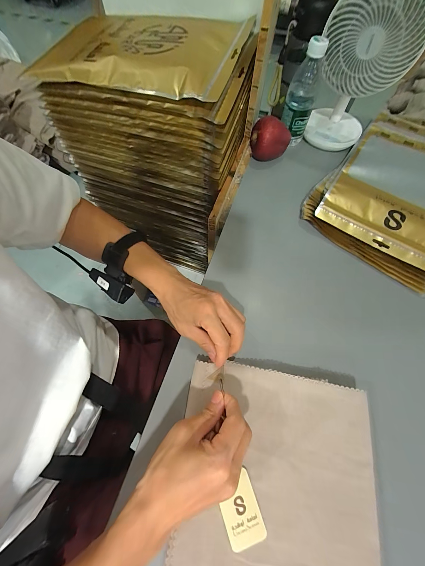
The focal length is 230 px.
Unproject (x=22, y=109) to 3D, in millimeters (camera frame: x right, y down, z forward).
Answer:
(-923, -846, 1124)

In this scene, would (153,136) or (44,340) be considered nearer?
(44,340)

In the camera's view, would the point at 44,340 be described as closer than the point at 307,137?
Yes

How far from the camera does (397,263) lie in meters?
0.388

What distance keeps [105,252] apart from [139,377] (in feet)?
0.767

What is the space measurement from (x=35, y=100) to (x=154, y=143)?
115.0 centimetres

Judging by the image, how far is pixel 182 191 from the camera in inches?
19.95

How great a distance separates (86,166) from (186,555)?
677 mm

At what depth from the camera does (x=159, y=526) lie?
0.650 feet

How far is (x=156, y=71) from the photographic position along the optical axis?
36.2 cm

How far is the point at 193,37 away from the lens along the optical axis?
0.388 m

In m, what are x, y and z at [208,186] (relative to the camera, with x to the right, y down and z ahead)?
(-0.007, -0.196, 0.471)

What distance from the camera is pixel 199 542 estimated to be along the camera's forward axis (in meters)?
0.241

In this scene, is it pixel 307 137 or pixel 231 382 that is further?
pixel 307 137

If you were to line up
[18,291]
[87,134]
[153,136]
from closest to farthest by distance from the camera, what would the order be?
1. [18,291]
2. [153,136]
3. [87,134]

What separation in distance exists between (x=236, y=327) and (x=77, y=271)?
99.0cm

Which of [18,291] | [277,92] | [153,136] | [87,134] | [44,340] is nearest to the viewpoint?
[18,291]

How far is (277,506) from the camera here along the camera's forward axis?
0.832 feet

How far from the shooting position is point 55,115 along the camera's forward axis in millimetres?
441

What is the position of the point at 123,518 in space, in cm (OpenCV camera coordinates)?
(-7.7, 20.3, 19.9)

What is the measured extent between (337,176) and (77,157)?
1.835 feet

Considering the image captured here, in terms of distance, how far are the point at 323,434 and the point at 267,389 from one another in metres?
0.080

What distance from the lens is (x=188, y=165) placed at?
439 mm
